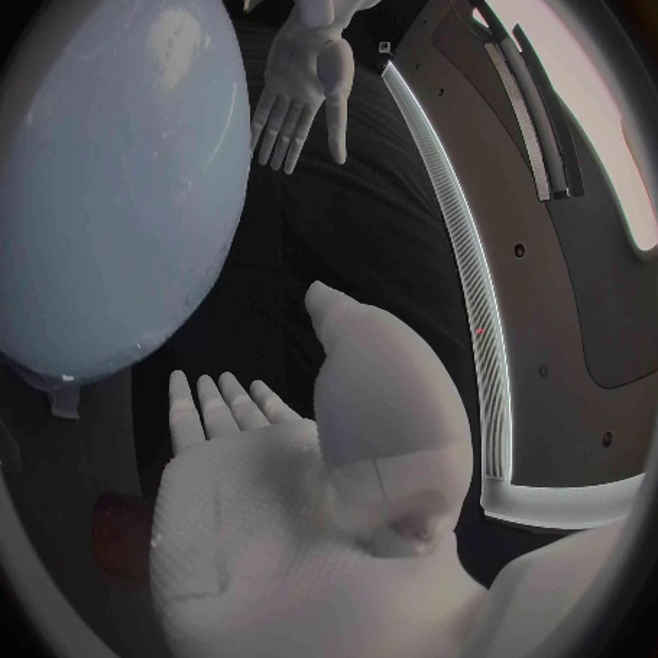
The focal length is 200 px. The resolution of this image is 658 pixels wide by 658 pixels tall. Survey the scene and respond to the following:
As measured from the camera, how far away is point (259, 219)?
65.0cm

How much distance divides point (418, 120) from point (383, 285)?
1731 millimetres

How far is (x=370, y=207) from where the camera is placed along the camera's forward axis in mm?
975

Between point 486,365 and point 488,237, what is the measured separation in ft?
2.36

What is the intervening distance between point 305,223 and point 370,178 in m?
0.60

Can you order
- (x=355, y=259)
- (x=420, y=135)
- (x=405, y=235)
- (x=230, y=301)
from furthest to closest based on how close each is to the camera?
(x=420, y=135)
(x=405, y=235)
(x=355, y=259)
(x=230, y=301)

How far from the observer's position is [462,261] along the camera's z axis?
4.196 feet

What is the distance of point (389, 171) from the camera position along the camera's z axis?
3.834 feet

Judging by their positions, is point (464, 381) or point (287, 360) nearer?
point (287, 360)

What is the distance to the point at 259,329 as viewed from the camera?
59.0 cm

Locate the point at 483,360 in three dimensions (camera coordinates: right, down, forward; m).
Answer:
(1.084, 0.182, 1.120)

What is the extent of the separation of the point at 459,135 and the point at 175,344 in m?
2.16

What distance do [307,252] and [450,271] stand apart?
1145 millimetres

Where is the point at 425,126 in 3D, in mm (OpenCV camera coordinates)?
(966, -1560, 1369)

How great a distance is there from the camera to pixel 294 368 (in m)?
0.62

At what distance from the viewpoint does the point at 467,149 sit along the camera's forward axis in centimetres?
108.8

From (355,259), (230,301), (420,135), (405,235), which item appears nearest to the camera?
(230,301)

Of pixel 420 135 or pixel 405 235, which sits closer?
pixel 405 235

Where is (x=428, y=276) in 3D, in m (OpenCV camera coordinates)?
(0.626, -0.257, 1.118)

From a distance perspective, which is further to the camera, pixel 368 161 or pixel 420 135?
pixel 420 135

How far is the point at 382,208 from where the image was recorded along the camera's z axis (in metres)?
1.02

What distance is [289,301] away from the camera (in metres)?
0.65

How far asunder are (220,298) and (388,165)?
1.32 m
